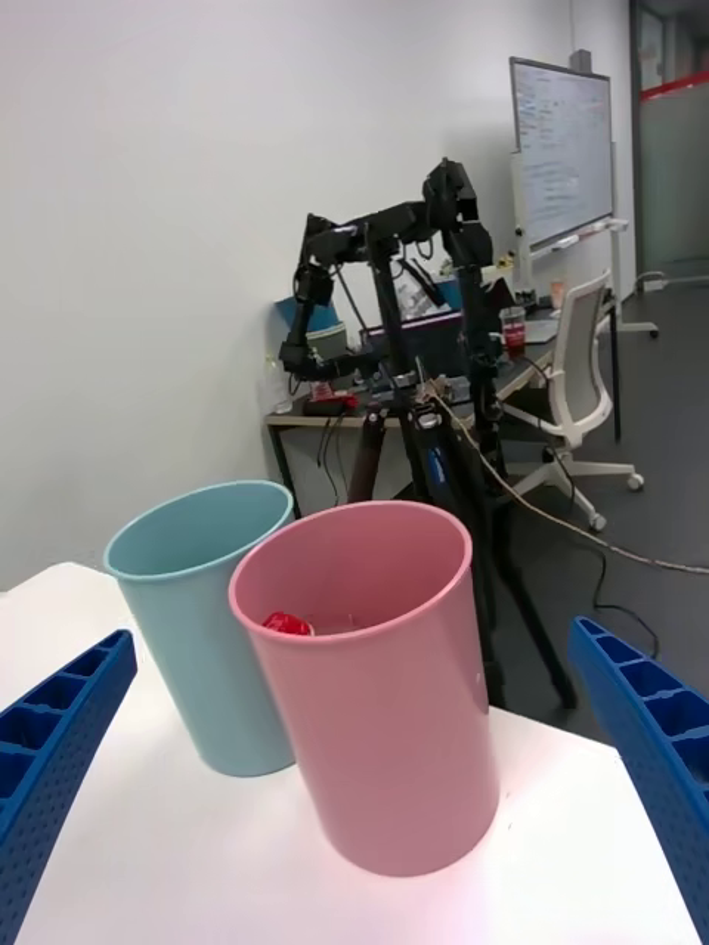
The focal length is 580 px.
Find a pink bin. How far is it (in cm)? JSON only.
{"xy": [387, 716], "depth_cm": 34.2}
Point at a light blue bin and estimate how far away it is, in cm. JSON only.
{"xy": [244, 719], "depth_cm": 48.6}
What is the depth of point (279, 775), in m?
0.51
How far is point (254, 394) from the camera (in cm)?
205.5
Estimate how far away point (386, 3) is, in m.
2.47
